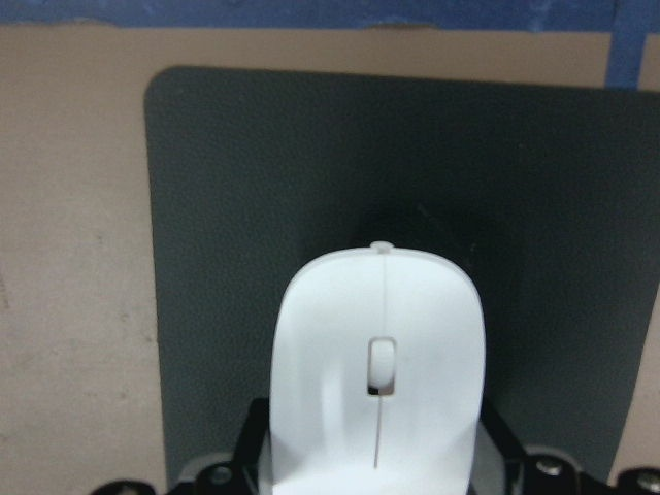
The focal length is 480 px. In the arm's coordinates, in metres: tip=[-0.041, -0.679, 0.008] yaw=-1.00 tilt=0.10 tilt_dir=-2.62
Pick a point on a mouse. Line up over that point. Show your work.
Mouse: pixel (376, 368)
Going straight down, the gripper lands at: (367, 420)
Error right in the picture ≈ 0.001 m
Error up in the picture ≈ 0.031 m
Picture right, in the arm's axes = (cos(yaw), sin(yaw)) = (cos(-1.00), sin(-1.00)) = (0.540, -0.841)
Picture up, in the arm's axes = (-sin(yaw), cos(yaw)) = (0.841, 0.540)
Move = error right × picture right + error up × picture up = 0.001 × (0.540, -0.841) + 0.031 × (0.841, 0.540) = (0.027, 0.016) m
Target = tip + move = (-0.041, -0.679) + (0.027, 0.016) = (-0.014, -0.663) m
Distance to move = √(0.027² + 0.016²) = 0.031 m
Lined up to begin with (within 0.02 m)? 0.031 ≥ 0.02, so no
